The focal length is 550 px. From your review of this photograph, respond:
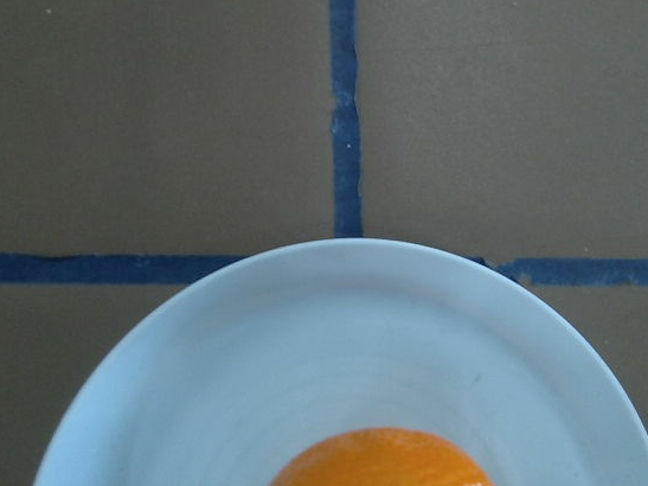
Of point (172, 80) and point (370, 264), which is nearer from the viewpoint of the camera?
point (370, 264)

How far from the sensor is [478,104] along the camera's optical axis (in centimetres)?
19.8

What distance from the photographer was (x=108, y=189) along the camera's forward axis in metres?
0.185

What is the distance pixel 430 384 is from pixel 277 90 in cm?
11.3

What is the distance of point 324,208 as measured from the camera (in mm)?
188

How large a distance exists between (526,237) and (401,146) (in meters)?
0.054

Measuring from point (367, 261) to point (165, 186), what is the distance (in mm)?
73

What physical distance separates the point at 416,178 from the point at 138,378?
0.111 m

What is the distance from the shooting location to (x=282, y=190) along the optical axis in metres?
0.189

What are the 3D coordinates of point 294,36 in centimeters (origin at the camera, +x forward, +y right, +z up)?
(19.8, -1.1, 7.4)

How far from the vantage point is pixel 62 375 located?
0.174m

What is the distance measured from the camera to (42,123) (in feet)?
0.615

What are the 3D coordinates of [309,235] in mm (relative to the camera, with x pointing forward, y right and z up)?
(187, -5, 3)

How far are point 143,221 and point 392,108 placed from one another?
94 millimetres

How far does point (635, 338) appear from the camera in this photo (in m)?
0.187

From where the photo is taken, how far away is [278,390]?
0.173 m

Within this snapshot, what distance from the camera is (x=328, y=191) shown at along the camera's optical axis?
18.9 centimetres

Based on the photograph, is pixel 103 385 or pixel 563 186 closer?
pixel 103 385

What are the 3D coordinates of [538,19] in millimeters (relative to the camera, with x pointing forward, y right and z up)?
(205, 80, 84)

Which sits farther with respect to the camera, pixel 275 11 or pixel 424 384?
pixel 275 11

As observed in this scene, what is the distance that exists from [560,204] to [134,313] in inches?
5.95
